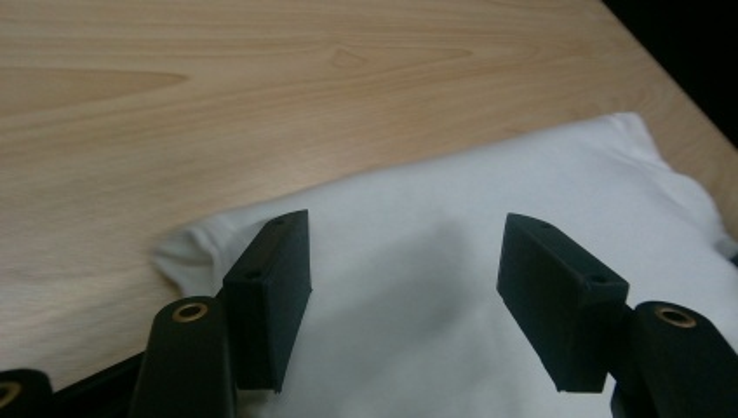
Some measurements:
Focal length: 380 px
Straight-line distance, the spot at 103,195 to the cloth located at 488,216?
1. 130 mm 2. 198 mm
1
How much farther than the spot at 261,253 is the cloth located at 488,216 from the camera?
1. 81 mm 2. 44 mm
1
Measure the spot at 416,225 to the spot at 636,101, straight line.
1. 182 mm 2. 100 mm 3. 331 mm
3
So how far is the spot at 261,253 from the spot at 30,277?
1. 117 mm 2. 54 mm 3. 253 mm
2
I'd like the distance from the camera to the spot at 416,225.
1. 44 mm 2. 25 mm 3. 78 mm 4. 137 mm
4
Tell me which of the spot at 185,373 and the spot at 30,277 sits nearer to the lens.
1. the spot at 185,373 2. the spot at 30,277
1
